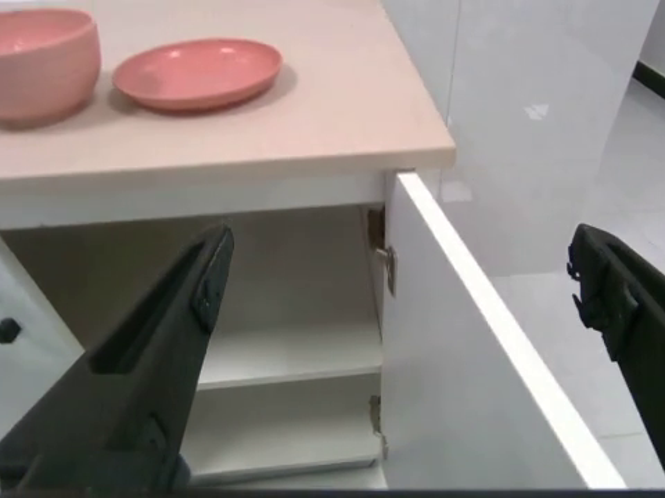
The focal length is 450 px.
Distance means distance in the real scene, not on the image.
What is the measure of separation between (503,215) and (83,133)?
3.296 feet

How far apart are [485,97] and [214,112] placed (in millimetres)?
692

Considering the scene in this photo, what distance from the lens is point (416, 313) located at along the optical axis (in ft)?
1.277

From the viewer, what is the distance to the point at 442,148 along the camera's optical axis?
0.350 m

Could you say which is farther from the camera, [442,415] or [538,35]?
[538,35]

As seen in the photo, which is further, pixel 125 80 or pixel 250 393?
pixel 250 393

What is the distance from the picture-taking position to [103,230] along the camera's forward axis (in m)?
0.859

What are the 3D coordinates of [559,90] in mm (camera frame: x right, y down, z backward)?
(483, -339, -924)

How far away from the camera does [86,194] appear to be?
1.206 ft

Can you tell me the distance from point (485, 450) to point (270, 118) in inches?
12.40

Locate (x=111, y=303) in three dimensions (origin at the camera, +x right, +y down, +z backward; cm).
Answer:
(-34.7, 8.7, -74.7)

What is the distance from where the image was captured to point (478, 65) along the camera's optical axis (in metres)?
0.882

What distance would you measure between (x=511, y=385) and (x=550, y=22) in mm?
851

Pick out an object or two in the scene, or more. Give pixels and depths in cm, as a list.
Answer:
- bowl (10, 62): 37.1 cm
- open cabinet (280, 346): 65.7 cm

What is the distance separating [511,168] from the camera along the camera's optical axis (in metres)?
1.059

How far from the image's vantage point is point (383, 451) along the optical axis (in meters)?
0.787

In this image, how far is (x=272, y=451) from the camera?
823mm

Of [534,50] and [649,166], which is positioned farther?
[649,166]
